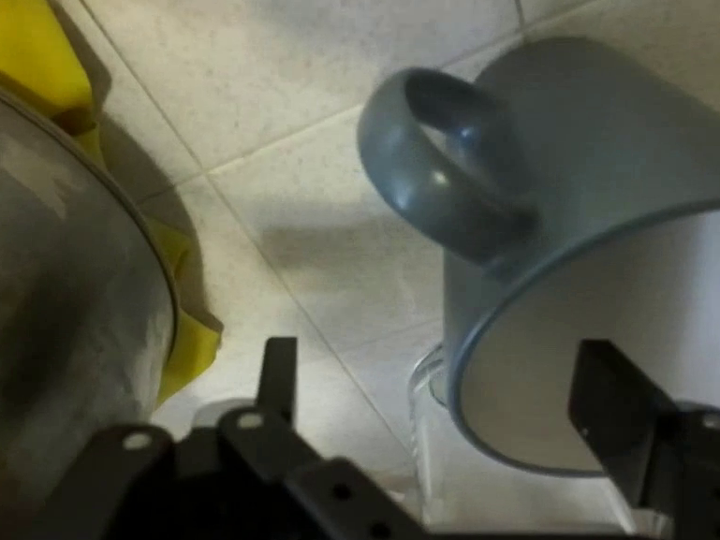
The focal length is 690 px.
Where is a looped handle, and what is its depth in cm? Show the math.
Location: (462, 211)
Edges: (371, 96), (525, 221)
Size in pixels = sqrt((525 - 371)^2 + (221 - 96)^2) = 198 px
Physical size ≈ 4.1 cm
Distance = focal length * physical size / size in pixels = 690 * 4.1 / 198 = 14.3 cm
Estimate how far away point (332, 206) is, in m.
0.24
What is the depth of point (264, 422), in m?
0.12
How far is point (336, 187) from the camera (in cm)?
23.8
